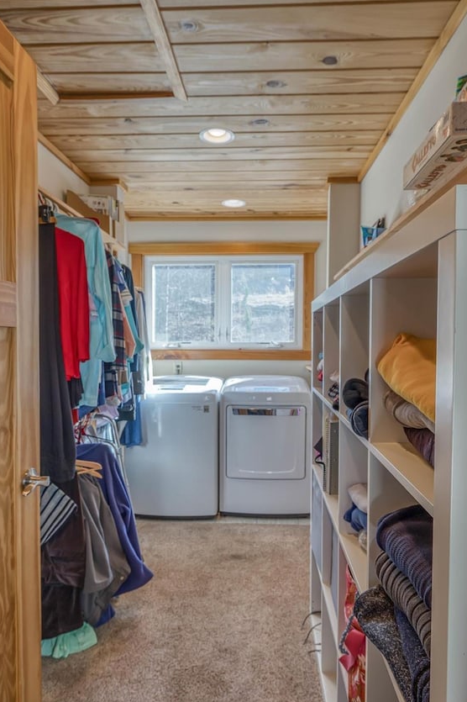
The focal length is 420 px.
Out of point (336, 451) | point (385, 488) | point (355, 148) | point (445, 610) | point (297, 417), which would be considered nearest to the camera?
point (445, 610)

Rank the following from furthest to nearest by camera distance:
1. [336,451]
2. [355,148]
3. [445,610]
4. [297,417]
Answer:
[297,417] → [355,148] → [336,451] → [445,610]

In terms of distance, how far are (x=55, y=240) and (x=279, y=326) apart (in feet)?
7.34

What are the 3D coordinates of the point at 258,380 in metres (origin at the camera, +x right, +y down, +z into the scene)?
(0.19, 0.23, 3.23)

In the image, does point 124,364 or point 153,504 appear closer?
point 124,364

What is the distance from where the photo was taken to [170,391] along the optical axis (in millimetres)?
3031

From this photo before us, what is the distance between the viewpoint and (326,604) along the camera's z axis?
150cm

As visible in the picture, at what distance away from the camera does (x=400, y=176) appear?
177 centimetres

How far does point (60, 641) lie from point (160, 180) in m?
2.48

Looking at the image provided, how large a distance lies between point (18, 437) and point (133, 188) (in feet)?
7.36

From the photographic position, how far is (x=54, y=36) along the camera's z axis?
137cm

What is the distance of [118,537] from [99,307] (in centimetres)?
104

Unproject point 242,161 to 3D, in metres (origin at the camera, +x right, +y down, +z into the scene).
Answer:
(0.05, -1.04, 2.34)

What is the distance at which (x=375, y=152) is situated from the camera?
6.86 feet

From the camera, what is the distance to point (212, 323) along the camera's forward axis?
11.9 ft

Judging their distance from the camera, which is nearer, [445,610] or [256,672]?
[445,610]

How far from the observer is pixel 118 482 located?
200 cm

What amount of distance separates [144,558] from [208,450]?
0.81m

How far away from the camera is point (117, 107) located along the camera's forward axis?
177 cm

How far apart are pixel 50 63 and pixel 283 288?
239 cm

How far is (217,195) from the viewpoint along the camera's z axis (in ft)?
9.80

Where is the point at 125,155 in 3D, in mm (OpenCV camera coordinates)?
(-571, -1038, 2279)

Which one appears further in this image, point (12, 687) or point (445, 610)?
point (12, 687)
